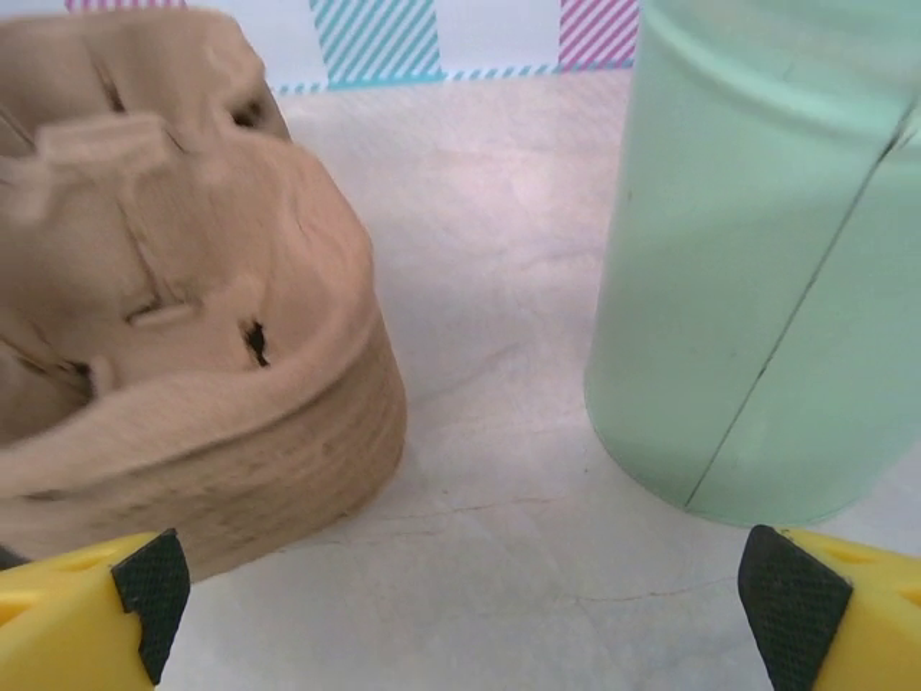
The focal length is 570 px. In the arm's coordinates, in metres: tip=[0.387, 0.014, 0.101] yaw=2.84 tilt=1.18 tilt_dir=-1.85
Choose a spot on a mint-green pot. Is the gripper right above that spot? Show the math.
Mint-green pot: at (764, 288)
Spot straight below the gripper: (485, 680)
Error right in the picture ≈ 0.062 m
Error up in the picture ≈ 0.047 m
Picture right, in the arm's axes = (cos(yaw), sin(yaw)) = (cos(2.84), sin(2.84)) = (-0.955, 0.297)
Picture up, in the arm's axes = (-sin(yaw), cos(yaw)) = (-0.297, -0.955)
Move = error right × picture right + error up × picture up = 0.062 × (-0.955, 0.297) + 0.047 × (-0.297, -0.955) = (-0.073, -0.026) m
Target = tip + move = (0.387, 0.014) + (-0.073, -0.026) = (0.314, -0.012) m
Length of the move = √((-0.073)² + (-0.026)²) = 0.077 m
Lined up (within 0.02 m)? 0.077 ≥ 0.02, so no
